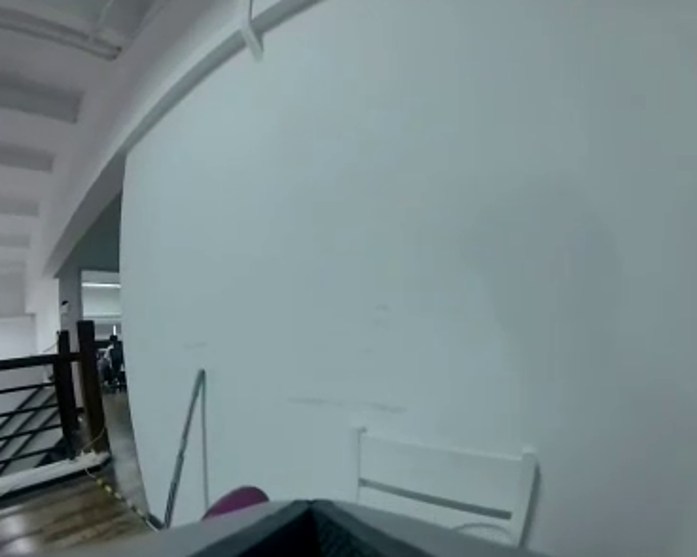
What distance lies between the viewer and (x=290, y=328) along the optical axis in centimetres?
67.3

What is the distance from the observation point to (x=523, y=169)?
48.9 centimetres

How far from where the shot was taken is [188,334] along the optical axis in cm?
87.7

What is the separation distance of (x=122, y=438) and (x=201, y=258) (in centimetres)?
292.1

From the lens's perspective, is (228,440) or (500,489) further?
(228,440)

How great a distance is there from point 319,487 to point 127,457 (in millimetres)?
2512

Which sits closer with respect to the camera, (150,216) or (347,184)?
(347,184)

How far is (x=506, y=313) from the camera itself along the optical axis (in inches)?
18.35

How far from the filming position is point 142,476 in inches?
40.65

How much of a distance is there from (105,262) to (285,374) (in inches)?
179.27

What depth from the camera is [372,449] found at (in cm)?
50.6

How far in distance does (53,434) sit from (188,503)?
77.21 inches

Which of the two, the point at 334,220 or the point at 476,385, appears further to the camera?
the point at 334,220

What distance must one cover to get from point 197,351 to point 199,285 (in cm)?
22.1

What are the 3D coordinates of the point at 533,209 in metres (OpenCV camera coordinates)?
(0.318, -0.132, 0.473)

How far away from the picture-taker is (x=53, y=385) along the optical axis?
146.6 centimetres

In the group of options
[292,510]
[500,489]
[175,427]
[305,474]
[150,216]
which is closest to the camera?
[292,510]

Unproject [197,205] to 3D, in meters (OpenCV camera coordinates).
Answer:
(-0.505, -0.271, 0.925)

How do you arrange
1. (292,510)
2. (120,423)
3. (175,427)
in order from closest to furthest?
(292,510) → (175,427) → (120,423)

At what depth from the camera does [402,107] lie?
0.61m

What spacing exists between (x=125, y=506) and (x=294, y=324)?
71.16 inches

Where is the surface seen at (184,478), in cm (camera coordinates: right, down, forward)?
(-66.3, 77.8, 84.4)

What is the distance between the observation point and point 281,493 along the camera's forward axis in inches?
24.32
